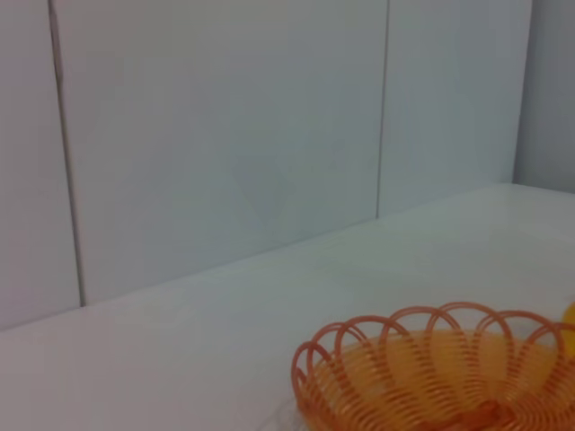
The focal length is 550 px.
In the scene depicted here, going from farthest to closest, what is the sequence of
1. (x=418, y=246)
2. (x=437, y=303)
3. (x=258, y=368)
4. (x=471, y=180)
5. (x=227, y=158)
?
1. (x=471, y=180)
2. (x=418, y=246)
3. (x=227, y=158)
4. (x=437, y=303)
5. (x=258, y=368)

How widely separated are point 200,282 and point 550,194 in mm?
588

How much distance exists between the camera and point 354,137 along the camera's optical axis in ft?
2.091

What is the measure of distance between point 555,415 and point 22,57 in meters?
0.401

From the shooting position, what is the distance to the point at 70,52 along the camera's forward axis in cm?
40.1

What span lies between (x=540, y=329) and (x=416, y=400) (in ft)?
0.307

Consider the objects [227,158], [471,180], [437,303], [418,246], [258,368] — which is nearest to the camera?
[258,368]

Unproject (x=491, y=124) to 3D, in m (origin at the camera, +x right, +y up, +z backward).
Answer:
(0.322, 0.144, -0.844)

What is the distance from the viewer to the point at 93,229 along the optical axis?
17.65 inches

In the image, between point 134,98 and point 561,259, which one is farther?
point 561,259

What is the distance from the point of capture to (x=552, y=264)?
1.812 ft

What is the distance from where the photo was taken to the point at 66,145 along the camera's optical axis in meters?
0.416

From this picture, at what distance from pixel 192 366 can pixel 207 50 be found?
0.879 feet

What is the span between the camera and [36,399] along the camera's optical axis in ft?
1.102

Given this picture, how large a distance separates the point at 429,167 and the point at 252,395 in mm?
509

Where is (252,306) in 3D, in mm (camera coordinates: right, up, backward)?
(-25, -74, -459)

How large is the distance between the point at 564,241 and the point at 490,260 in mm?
120

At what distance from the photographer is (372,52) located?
62.2cm

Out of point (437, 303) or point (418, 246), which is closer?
point (437, 303)

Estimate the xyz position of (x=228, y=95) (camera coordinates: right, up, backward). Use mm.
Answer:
(-48, 113, -503)

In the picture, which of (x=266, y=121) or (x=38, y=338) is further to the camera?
(x=266, y=121)

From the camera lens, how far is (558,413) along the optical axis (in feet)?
0.979

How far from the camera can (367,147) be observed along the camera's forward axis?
0.657 metres
